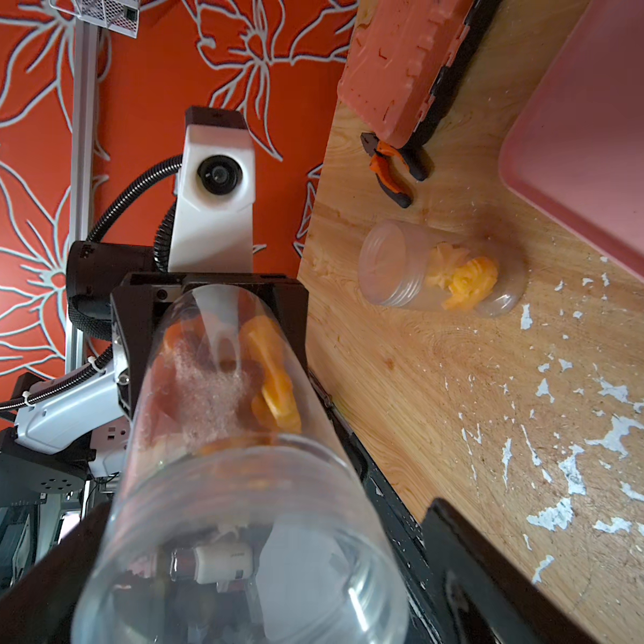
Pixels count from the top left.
Centering the tool tip on the pink tray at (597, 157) calls for a sideways translation of 9 inches right.
The vertical component of the pink tray's offset from the gripper axis, in the wrist image, is 3 inches up.
Along the gripper's pointing direction, the pink tray lies ahead of the fingertips by 8 inches.
